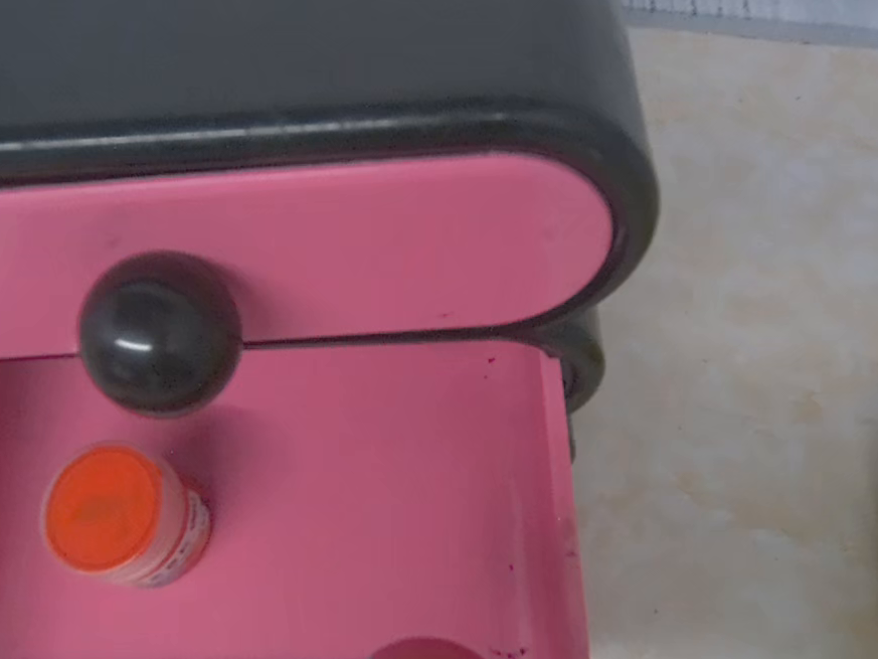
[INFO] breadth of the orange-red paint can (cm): 4.0
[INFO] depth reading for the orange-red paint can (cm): 17.0
